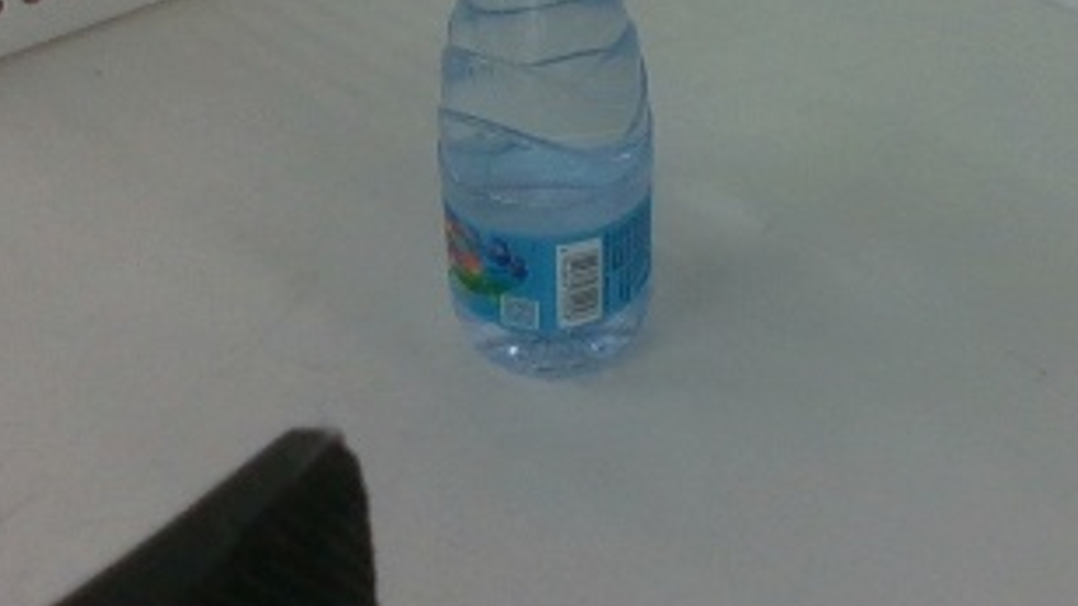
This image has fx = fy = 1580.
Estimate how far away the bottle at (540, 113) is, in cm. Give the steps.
Actual size: about 6.1 cm
Edge pixels: (439, 113), (649, 113)
Size in pixels = 649 - 439 = 210 px
Depth = focal length * actual size / size in pixels = 1580 * 6.1 / 210 = 45.9 cm
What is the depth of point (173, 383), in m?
0.497
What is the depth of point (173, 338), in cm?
51.3
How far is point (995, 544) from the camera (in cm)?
46.5
